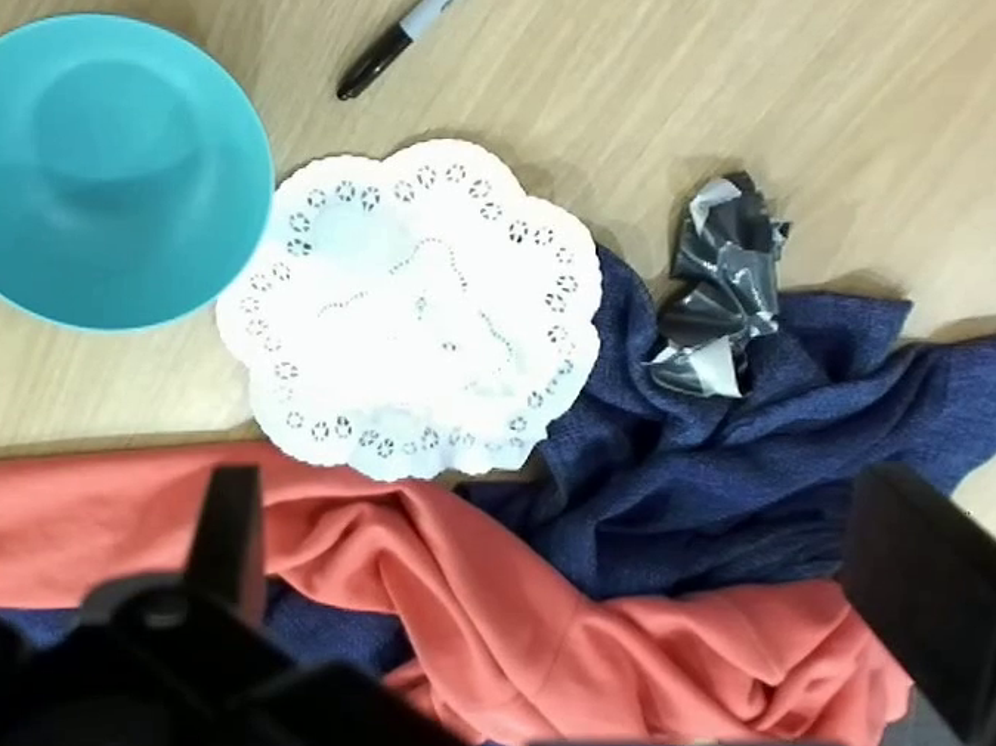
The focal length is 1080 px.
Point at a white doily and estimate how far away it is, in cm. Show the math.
Position in the image: (415, 294)
Endpoints: (219, 327), (598, 293)
Size in pixels = sqrt((598 - 219)^2 + (327 - 293)^2) = 381 px
True size: about 23.1 cm
Distance from the camera = focal length * true size / size in pixels = 1080 * 23.1 / 381 = 65.5 cm
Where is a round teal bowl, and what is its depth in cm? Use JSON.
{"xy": [99, 166], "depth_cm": 60.3}
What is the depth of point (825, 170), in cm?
65.4
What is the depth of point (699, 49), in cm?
60.6
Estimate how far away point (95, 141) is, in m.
0.59
